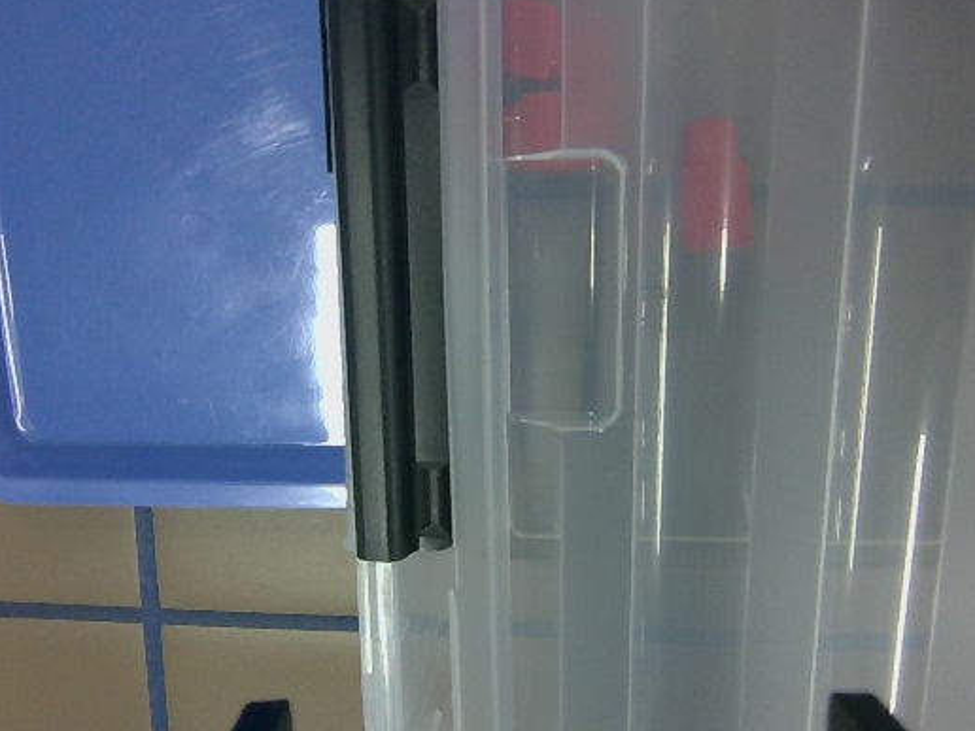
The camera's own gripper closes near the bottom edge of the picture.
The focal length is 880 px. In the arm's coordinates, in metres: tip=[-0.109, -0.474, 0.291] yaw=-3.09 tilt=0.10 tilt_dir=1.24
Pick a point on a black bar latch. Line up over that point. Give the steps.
Black bar latch: pixel (378, 19)
Where the gripper would land: (536, 396)
Error right in the picture ≈ -0.044 m
Error up in the picture ≈ 0.143 m
Picture right, in the arm's axes = (cos(yaw), sin(yaw)) = (cos(-3.09), sin(-3.09)) = (-0.999, -0.052)
Picture up, in the arm's axes = (-sin(yaw), cos(yaw)) = (0.052, -0.999)
Move = error right × picture right + error up × picture up = -0.044 × (-0.999, -0.052) + 0.143 × (0.052, -0.999) = (0.051, -0.141) m
Target = tip + move = (-0.109, -0.474) + (0.051, -0.141) = (-0.058, -0.615) m
Distance to move = √(0.051² + (-0.141)²) = 0.150 m
Lined up to begin with (within 0.02 m)? 0.150 ≥ 0.02, so no
